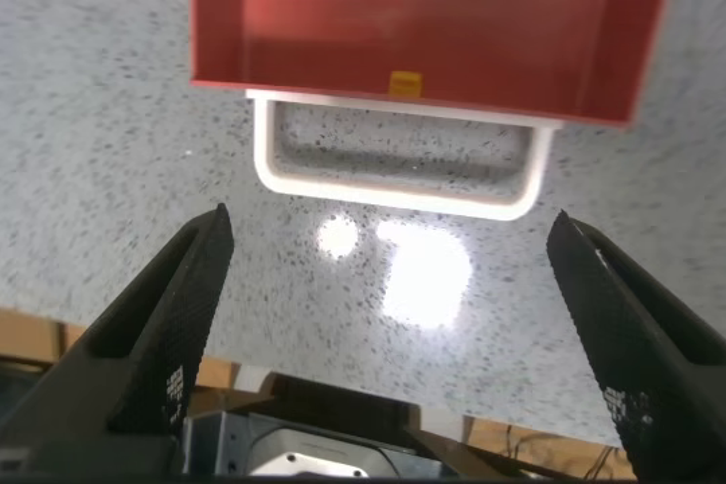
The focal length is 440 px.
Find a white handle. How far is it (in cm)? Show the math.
Pixel: (379, 194)
Opposite edges: (255, 140), (543, 171)
Apparent size = √((543 - 255)² + (171 - 140)²) = 290 px
Physical size ≈ 14.8 cm
Distance from the camera = focal length · physical size / apparent size = 440 · 14.8 / 290 = 22.5 cm
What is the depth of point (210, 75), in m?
0.213
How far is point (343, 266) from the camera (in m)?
0.288
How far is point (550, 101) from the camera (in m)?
0.240
